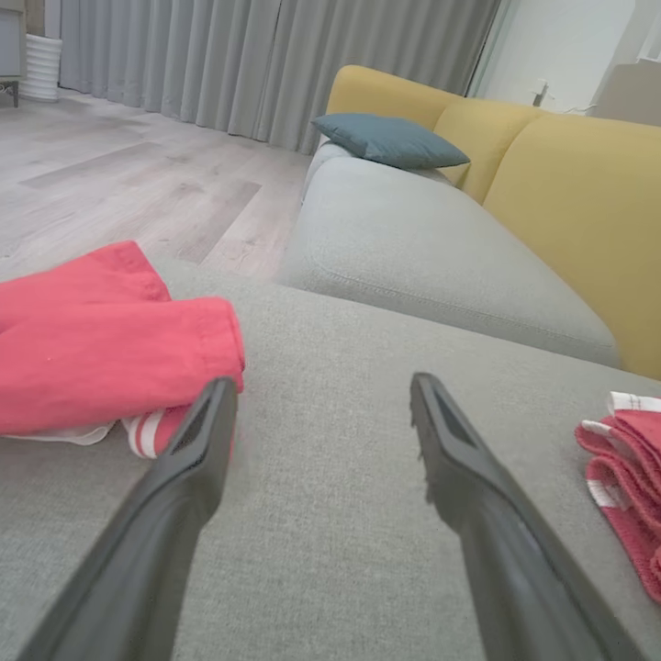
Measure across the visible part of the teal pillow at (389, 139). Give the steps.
Real span ≈ 63.3 cm
Opposite edges: (313, 119), (468, 161)
Span in pixels = √((468 - 313)² + (161 - 119)²) = 161 px
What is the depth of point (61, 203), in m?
1.45
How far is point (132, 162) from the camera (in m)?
2.06
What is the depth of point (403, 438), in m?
0.30
